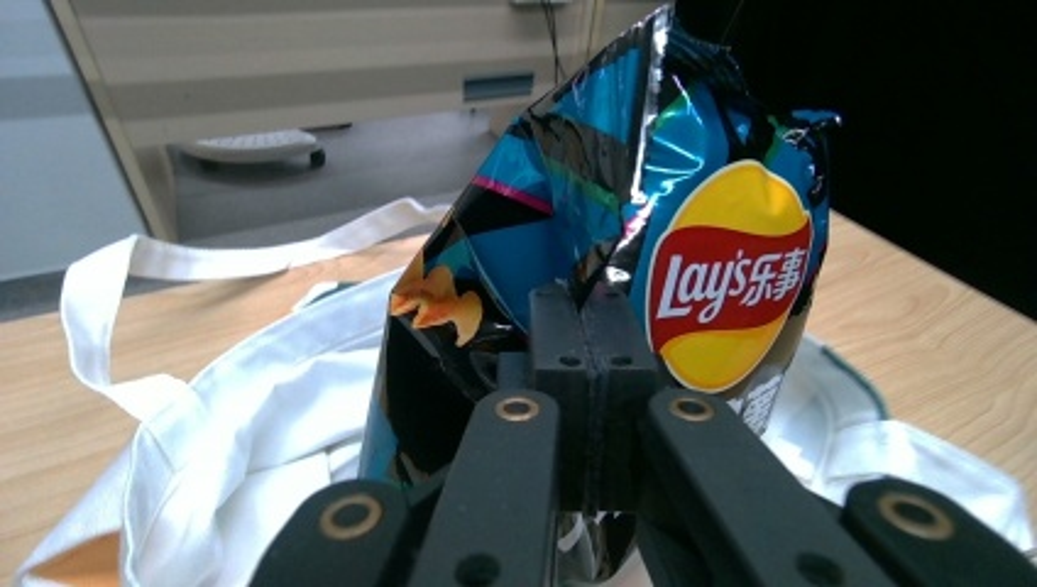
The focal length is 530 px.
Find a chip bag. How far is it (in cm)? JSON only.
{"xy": [646, 189], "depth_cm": 11.0}
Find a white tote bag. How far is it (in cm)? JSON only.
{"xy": [245, 439], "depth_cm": 23.4}
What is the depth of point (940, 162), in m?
1.039
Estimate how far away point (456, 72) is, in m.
1.357
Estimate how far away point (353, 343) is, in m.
0.285
